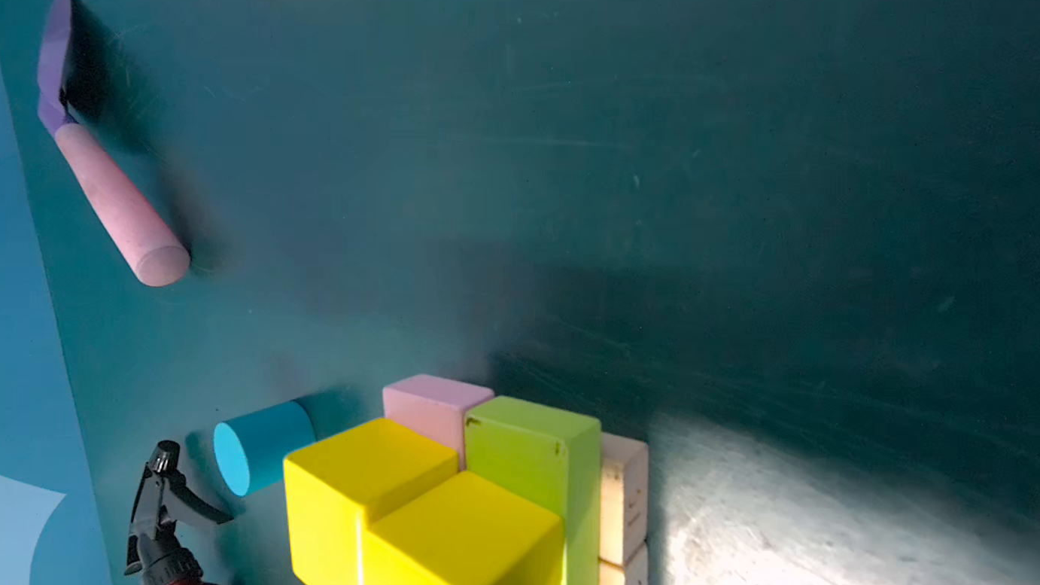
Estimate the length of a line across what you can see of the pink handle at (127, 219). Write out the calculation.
Actual size ≈ 10.6 cm
Edges: (58, 129), (175, 281)
Size in pixels = √((175 − 58)² + (281 − 129)²) = 192 px
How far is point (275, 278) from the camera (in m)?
0.222
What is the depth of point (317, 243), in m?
0.197
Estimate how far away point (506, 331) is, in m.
0.147
